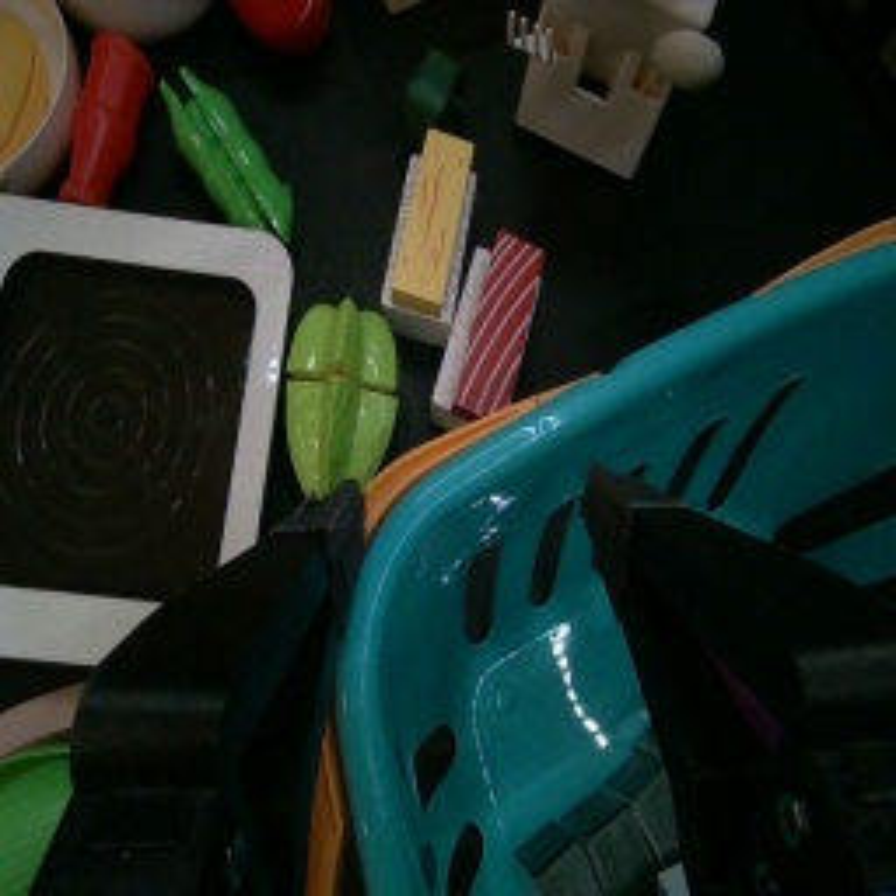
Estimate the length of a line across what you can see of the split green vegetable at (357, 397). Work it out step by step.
Real size ≈ 5.9 cm
Opposite edges: (285, 397), (397, 397)
Size in pixels = 397 - 285 = 112 px
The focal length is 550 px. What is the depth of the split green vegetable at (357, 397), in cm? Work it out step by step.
Distance = focal length × real size / size in pixels = 550 × 5.9 / 112 = 29.0 cm
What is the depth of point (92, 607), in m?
0.262
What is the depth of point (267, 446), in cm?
28.8
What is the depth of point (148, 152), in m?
0.363
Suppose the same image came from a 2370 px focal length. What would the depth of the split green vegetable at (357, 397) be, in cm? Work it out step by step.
Distance = focal length × real size / size in pixels = 2370 × 5.9 / 112 = 124.8 cm
